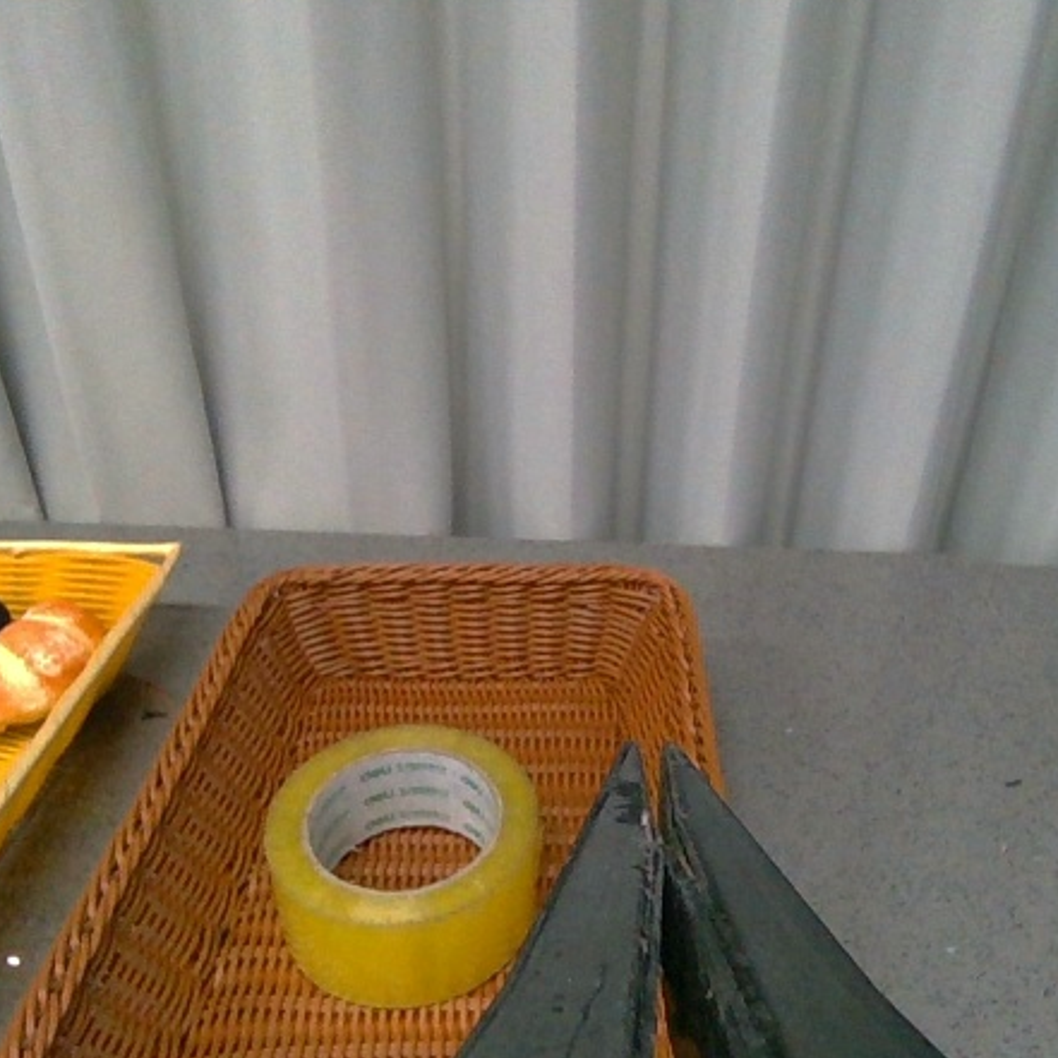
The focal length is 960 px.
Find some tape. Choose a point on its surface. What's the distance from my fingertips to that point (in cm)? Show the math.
Where the fingertips would meet: at (620, 766), depth ≈ 10.0 cm
Tape: at (382, 948), depth ≈ 35.1 cm
Ahead = object depth − fingertip depth = 35.1 − 10.0 = 25.1 cm
Right of the fingertips ≈ -6.8 cm
Down from the fingertips ≈ 12.4 cm
Distance = √(ahead² + right² + down²) = √(25.1² + (-6.8)² + 12.4²) = 28.8 cm
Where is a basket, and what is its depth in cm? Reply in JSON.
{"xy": [169, 1001], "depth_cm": 36.2}
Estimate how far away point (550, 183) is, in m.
0.599
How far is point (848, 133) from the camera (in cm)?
60.6
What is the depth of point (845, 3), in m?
0.561
